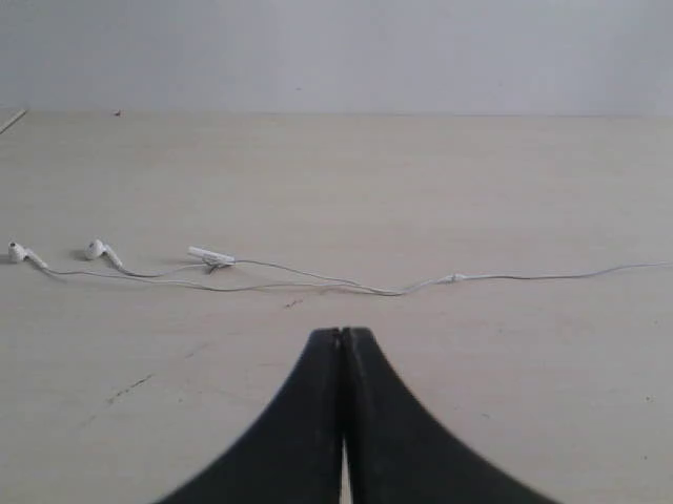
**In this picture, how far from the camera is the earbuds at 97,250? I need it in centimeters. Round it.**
43

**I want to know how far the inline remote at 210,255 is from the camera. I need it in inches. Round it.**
17

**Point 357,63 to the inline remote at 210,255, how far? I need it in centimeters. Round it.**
33

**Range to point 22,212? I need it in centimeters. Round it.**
48

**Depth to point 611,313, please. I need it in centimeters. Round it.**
38

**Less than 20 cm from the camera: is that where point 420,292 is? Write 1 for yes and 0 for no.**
0

